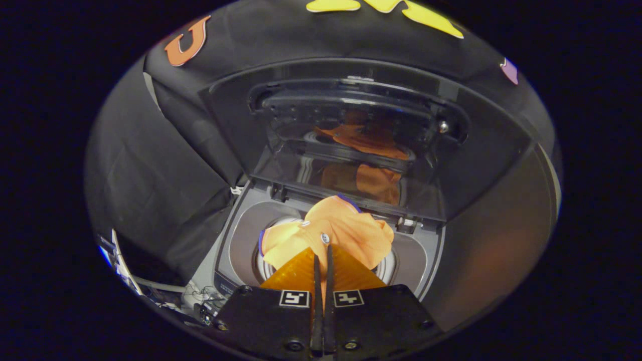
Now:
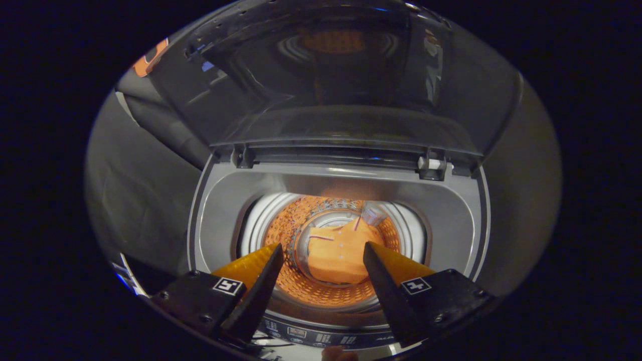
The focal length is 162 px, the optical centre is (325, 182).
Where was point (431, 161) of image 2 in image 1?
[407, 221]
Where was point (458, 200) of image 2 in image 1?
[419, 247]
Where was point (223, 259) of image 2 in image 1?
[246, 261]
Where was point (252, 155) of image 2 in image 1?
[285, 192]
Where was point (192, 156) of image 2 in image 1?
[209, 156]
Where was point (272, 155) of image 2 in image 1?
[298, 195]
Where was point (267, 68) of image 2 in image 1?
[317, 153]
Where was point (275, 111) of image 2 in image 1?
[313, 175]
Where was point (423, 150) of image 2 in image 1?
[403, 214]
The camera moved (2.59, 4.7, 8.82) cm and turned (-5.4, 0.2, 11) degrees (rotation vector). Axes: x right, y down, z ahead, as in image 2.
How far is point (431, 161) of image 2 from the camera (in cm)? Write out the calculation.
In image 1: (407, 221)
Lens distortion: too large to triangulate
Estimated depth ~ 13.5 cm
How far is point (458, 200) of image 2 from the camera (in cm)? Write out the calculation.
In image 1: (419, 247)
Lens distortion: too large to triangulate
Estimated depth ~ 12.6 cm
